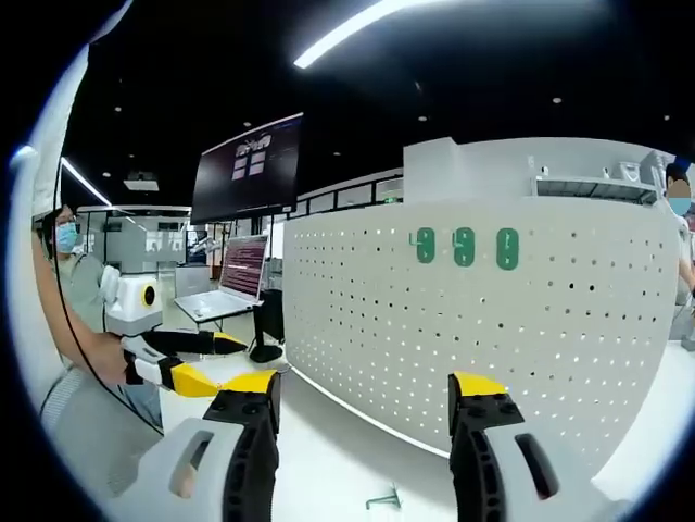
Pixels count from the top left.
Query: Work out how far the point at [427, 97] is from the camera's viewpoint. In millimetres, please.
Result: 1954
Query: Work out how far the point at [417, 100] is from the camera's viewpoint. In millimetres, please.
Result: 2038
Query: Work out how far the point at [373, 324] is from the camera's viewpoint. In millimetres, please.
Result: 343
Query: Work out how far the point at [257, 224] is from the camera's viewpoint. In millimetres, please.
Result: 854
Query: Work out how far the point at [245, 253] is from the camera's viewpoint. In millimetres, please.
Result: 816
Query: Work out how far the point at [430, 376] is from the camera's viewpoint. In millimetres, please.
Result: 276
